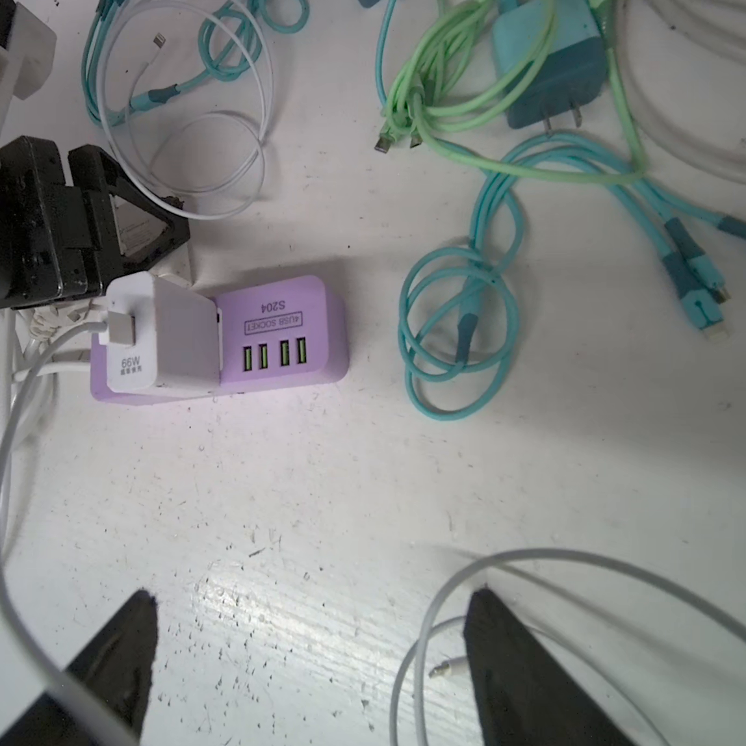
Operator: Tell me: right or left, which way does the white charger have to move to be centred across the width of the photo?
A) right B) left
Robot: A)
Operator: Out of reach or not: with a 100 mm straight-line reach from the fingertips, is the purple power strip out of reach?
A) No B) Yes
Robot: B)
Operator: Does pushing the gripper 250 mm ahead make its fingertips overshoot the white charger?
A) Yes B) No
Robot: A)
